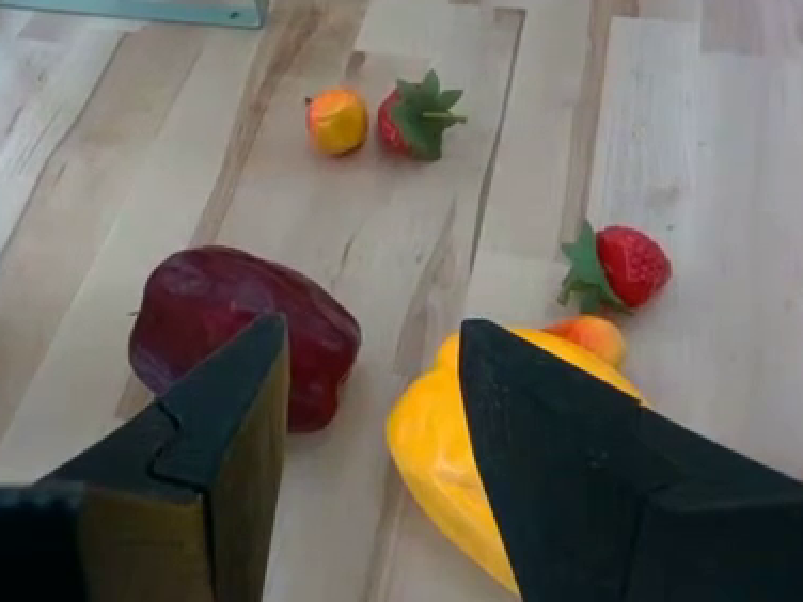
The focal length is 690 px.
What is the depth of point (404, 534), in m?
0.25
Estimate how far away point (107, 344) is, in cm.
30.7
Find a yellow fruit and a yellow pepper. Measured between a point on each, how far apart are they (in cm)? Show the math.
Yellow fruit: at (336, 118), depth ≈ 32.6 cm
Yellow pepper: at (426, 423), depth ≈ 20.9 cm
Gap in the image plane ≈ 11.2 cm
Depth gap = 32.6 − 20.9 = 11.7 cm
Straight-line distance = √(gap in the image plane² + depth gap²) = √(11.2² + 11.7²) = 16.2 cm
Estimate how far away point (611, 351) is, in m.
0.24
